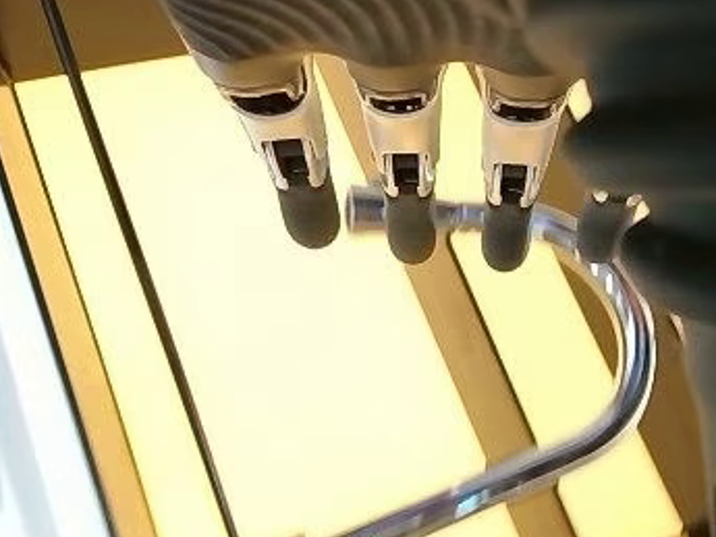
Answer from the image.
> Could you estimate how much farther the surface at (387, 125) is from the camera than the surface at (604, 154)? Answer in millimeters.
Around 98 mm.
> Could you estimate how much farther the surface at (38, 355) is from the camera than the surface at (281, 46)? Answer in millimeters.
Around 329 mm.
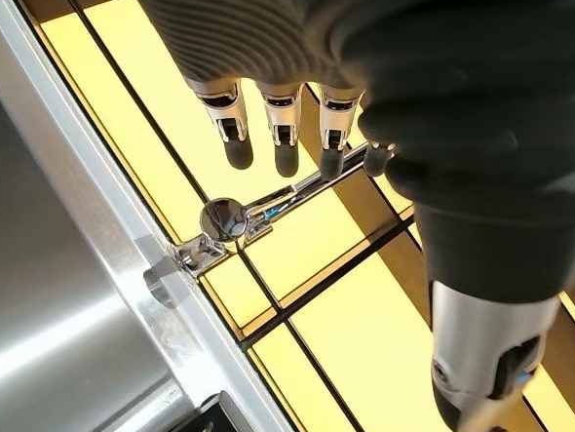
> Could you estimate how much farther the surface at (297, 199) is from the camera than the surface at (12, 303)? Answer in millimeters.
Around 123 mm.
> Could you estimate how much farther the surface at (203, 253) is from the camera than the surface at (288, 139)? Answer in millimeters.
Around 175 mm.
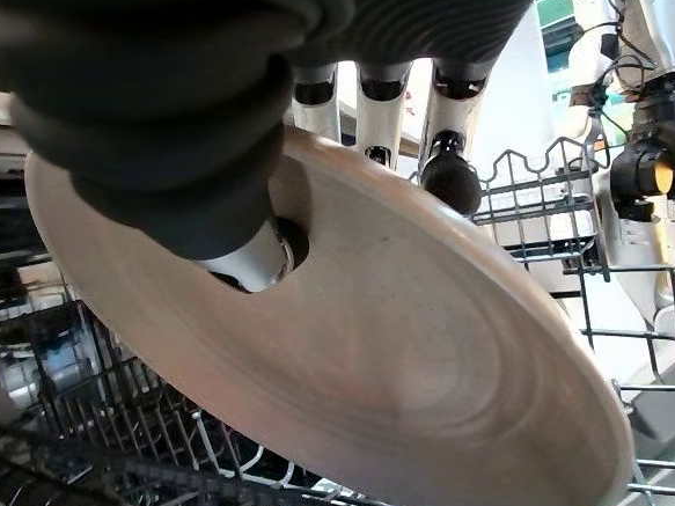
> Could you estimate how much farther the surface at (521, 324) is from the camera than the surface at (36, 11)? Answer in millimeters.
Around 81 mm.
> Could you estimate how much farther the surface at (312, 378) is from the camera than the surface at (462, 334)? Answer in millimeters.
Around 63 mm.
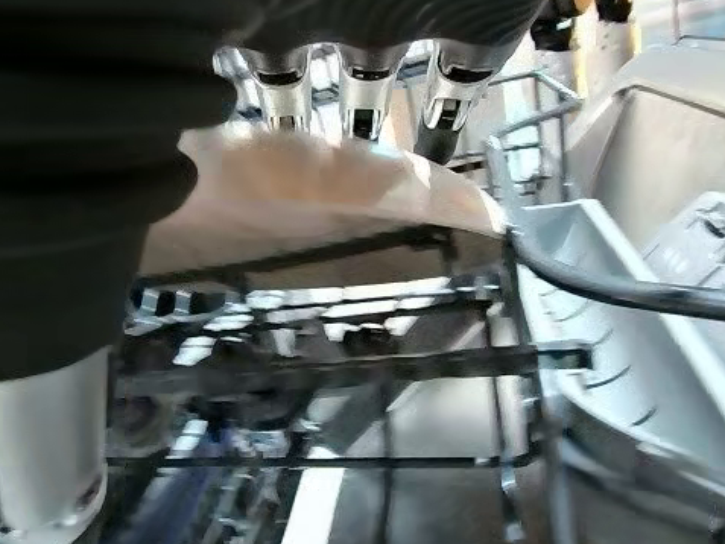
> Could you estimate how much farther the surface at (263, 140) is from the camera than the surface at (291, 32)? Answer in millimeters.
Around 23 mm.
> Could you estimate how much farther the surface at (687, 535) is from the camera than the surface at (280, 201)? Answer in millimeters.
Around 66 mm.
